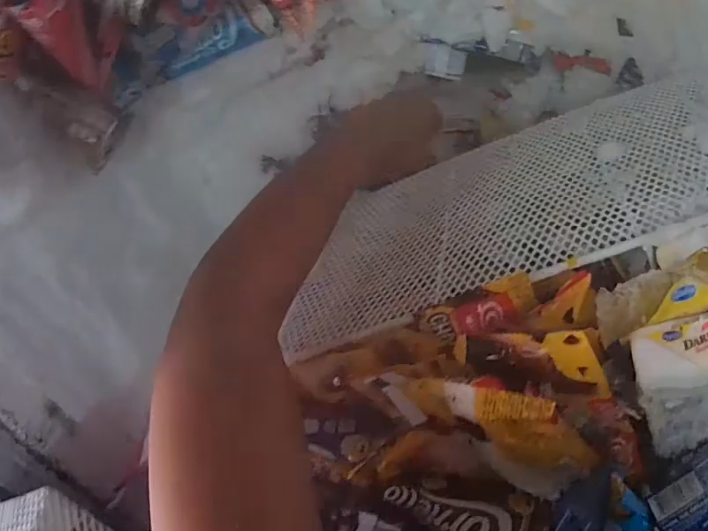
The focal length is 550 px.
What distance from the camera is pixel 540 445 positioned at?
0.761ft

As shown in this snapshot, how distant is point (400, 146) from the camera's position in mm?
492

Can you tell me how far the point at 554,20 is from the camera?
480mm

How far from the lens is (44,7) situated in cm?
28.5

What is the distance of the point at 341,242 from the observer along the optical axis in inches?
17.95

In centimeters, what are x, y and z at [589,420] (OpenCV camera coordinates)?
(12.0, 8.1, 25.5)

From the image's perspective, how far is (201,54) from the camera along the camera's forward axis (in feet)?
1.45

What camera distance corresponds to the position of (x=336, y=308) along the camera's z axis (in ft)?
1.25

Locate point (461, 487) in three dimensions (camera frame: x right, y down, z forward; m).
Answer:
(0.064, 0.141, 0.318)

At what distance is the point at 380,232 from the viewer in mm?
433

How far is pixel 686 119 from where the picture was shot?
0.32m
